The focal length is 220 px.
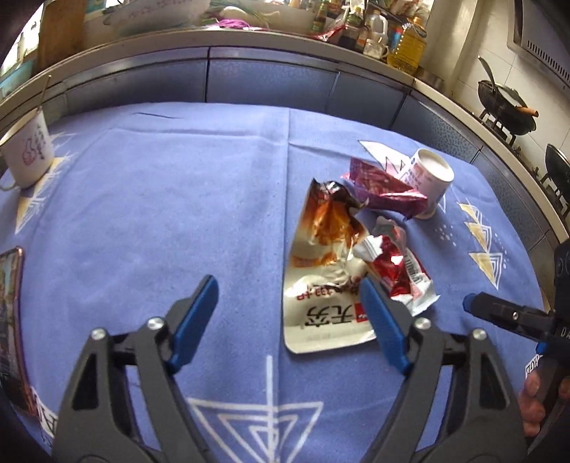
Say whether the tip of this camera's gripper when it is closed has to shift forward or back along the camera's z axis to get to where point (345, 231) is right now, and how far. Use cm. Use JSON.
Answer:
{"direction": "forward", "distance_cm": 2.6}

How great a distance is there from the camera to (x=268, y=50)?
418 mm

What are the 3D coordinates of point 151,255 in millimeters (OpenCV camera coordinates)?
(-100, 22, 137)

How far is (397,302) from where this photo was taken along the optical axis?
8.5 cm

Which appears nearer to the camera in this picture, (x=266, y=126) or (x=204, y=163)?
(x=204, y=163)

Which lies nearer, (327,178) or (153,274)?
(153,274)

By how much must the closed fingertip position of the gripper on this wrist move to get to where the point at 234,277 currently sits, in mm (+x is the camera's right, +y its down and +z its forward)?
(-36, 1, 12)

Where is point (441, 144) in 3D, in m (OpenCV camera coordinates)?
(0.567, -0.301, 0.631)

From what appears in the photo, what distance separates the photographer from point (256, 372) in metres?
0.108

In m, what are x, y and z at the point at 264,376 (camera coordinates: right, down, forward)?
(-0.015, 0.090, 0.107)

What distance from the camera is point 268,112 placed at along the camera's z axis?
306 millimetres

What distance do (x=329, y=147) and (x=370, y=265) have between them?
0.178 metres

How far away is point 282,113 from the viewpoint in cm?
30.8

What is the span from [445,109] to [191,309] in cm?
90.9

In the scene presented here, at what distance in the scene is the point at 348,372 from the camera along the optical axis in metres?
0.118

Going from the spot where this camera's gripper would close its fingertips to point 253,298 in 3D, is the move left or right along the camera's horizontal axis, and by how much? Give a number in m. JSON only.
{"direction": "left", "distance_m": 0.023}

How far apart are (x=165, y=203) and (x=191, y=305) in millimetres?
118

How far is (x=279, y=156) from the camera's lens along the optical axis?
23.3 cm

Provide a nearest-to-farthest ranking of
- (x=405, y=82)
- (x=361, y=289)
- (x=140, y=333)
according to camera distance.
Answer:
(x=140, y=333)
(x=361, y=289)
(x=405, y=82)

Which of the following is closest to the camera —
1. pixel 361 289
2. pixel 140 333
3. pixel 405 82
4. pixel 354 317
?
pixel 140 333

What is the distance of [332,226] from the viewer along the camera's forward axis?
6.23 inches

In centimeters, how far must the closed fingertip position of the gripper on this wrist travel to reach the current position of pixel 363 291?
4.6

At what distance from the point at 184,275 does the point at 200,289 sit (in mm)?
50

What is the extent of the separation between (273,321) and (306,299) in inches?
1.02

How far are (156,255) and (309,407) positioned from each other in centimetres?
14.6

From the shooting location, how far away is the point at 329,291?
0.466 feet

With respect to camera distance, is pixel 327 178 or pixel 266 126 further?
pixel 266 126
